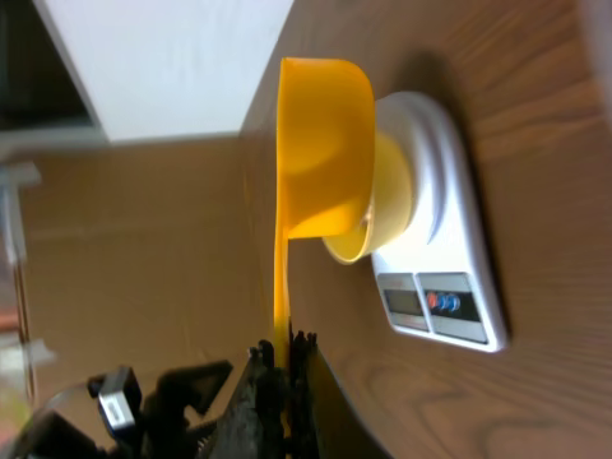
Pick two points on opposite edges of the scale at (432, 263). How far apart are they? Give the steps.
Actual span ≈ 21.3 cm
Opposite edges: (393, 95), (449, 343)
Span in the image = √((449 − 393)² + (343 − 95)²) = 254 px
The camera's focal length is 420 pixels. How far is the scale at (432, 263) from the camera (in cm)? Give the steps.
Distance = focal length × actual span / span in the image = 420 × 21.3 / 254 = 35.2 cm
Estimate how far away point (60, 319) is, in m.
1.006
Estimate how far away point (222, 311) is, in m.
1.096
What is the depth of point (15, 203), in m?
1.018
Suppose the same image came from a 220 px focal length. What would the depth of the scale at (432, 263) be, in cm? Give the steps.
Distance = focal length × actual span / span in the image = 220 × 21.3 / 254 = 18.4 cm
